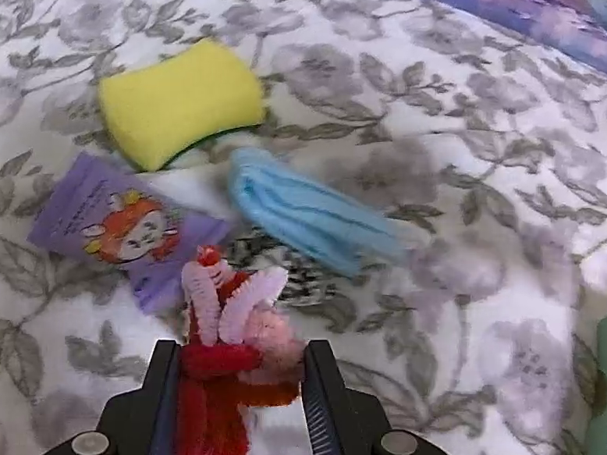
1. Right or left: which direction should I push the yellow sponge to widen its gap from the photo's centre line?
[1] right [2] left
[2] left
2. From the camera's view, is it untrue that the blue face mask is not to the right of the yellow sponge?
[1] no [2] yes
[2] yes
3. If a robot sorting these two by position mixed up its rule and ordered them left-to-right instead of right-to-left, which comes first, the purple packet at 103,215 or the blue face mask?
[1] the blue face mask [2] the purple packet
[2] the purple packet
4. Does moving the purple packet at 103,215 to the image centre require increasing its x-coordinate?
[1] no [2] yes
[2] yes
